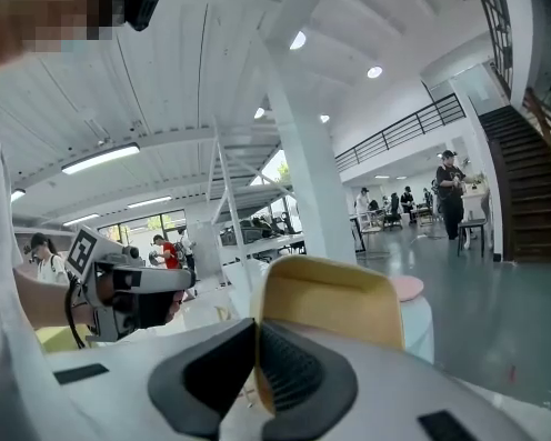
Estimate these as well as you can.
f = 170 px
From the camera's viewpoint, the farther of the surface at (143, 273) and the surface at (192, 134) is the surface at (192, 134).
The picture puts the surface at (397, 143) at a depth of four hundred eighty-one centimetres.
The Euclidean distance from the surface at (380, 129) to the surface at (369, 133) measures forty-six centimetres.
